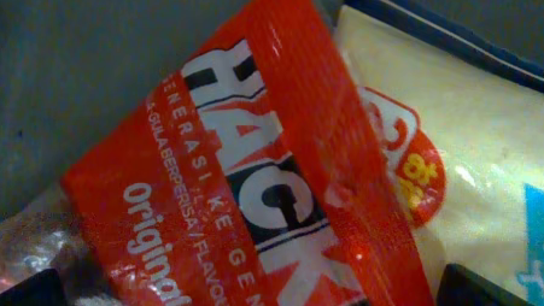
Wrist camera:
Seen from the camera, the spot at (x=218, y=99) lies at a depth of 0.093 m.
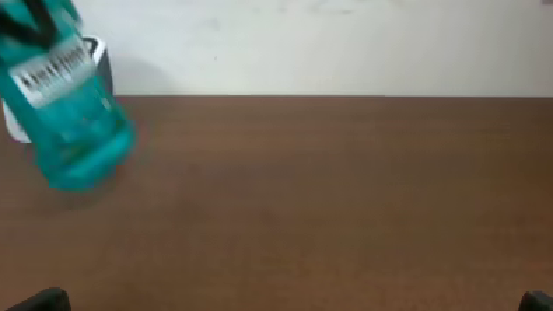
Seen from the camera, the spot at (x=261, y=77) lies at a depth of 0.650 m.
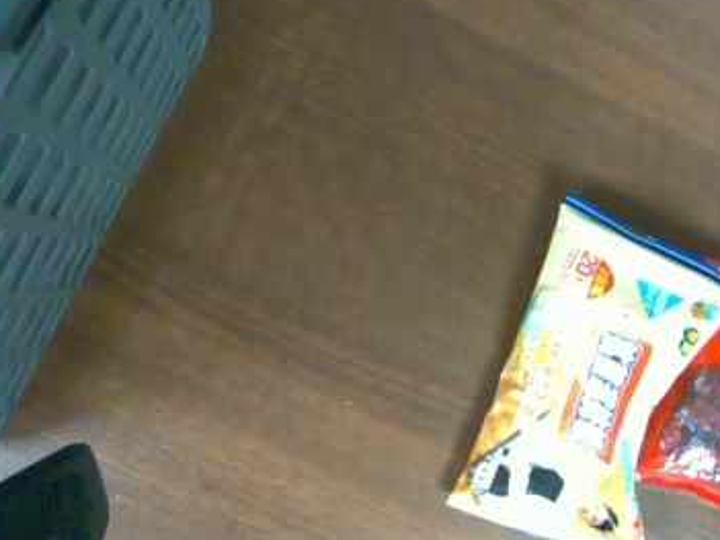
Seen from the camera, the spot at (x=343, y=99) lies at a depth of 0.468 m.
